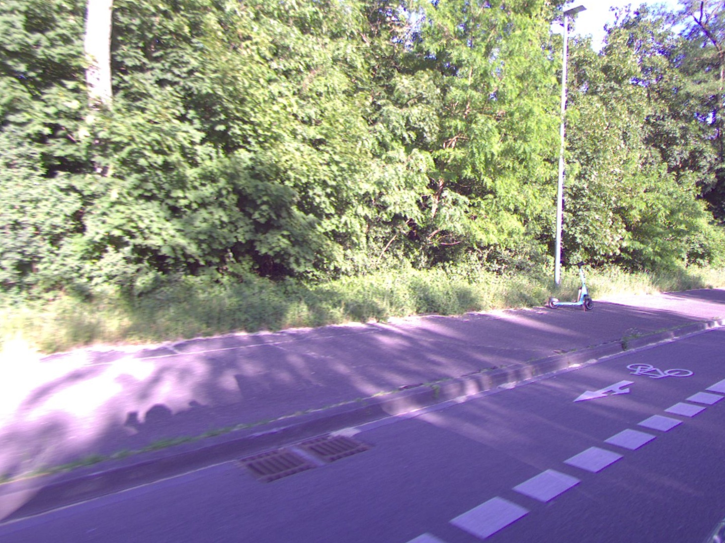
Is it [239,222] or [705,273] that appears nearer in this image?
[239,222]

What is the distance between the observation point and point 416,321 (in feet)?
31.5

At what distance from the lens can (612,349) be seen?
27.3ft

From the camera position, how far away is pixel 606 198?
18.6m

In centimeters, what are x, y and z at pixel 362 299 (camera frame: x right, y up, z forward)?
(1, -52, 959)

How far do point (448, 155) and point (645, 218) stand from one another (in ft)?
43.2

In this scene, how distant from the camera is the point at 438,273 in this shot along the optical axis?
1339 centimetres

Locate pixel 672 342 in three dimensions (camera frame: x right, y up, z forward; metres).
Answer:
(5.84, -1.28, 9.42)

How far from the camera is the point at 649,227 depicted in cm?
2168

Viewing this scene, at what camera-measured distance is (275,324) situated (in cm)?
808

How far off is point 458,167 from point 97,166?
8.31m

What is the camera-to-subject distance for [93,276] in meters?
8.85

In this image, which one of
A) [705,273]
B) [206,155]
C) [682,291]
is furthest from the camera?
[705,273]

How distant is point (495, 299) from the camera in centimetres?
1208

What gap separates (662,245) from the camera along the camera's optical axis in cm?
2127

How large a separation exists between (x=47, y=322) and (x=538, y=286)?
11.2 metres

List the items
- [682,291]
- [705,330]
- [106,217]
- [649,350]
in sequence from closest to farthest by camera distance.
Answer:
[106,217] < [649,350] < [705,330] < [682,291]

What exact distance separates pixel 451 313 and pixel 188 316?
18.8 feet

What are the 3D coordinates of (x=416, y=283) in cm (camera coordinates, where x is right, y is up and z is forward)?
(121, -26, 1116)

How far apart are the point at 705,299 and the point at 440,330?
13.0 m

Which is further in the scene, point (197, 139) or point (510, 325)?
point (510, 325)

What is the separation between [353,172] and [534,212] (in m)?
8.36
